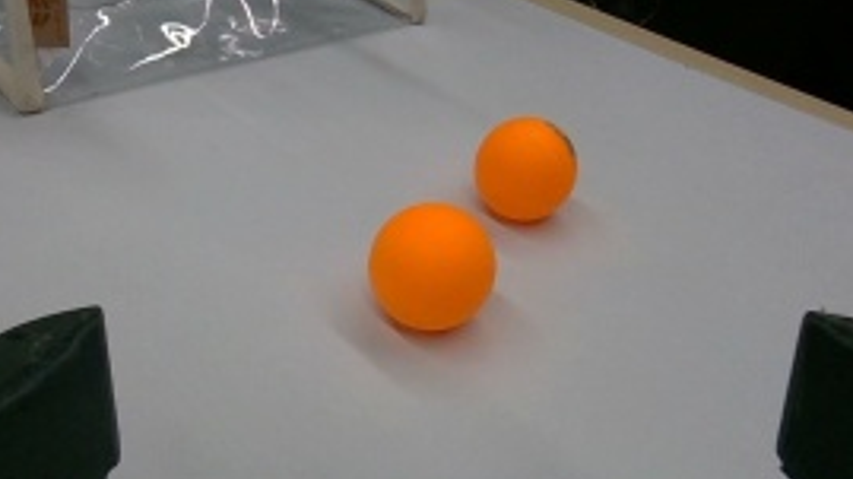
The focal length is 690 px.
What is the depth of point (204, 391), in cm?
19.8
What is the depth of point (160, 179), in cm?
27.7
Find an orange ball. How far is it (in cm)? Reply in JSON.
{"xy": [432, 258], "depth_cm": 20.3}
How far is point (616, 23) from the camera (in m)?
0.548
